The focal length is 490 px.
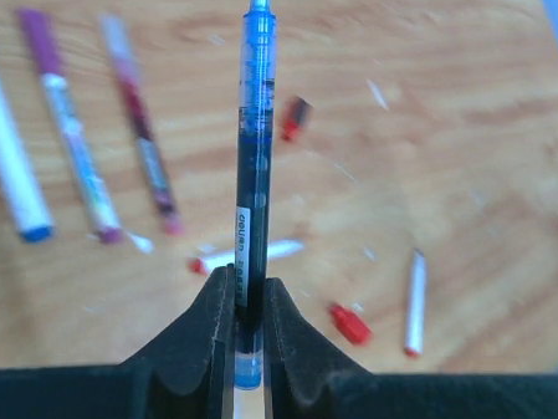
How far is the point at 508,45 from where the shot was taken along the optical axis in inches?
22.93

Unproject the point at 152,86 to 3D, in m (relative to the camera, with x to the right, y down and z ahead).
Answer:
(-0.082, -0.079, 0.310)

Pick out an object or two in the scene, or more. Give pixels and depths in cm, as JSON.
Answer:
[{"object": "thin blue pen", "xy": [252, 129], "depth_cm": 13.4}]

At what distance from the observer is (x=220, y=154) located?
1.068 ft

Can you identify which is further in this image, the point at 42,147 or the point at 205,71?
the point at 205,71

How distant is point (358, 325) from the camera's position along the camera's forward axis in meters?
0.340

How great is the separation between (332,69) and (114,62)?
0.183 m

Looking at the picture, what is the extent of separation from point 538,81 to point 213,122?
1.510 feet

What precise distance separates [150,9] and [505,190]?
1.244 feet

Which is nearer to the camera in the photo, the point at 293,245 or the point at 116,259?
the point at 116,259

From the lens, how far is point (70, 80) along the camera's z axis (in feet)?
0.920

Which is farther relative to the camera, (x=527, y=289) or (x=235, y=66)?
(x=527, y=289)

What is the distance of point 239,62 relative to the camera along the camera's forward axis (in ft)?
1.160

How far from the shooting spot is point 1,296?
0.233 meters

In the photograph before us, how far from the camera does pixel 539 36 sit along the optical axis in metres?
0.635

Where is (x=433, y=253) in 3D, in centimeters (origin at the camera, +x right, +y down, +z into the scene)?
(13.0, 3.7, 41.8)

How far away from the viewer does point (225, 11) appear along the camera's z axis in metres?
0.359

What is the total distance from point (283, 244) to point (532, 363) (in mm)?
290
